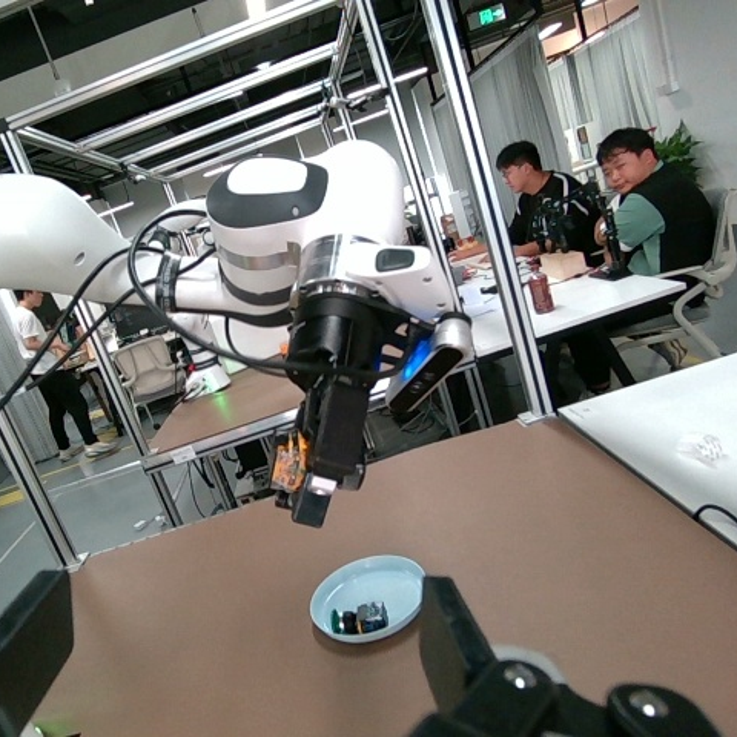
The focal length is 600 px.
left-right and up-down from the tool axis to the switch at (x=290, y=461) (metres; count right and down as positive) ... [0.014, 0.045]
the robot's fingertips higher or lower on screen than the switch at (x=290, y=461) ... lower
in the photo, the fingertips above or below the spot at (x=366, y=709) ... above
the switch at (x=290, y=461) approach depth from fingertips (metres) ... 0.294
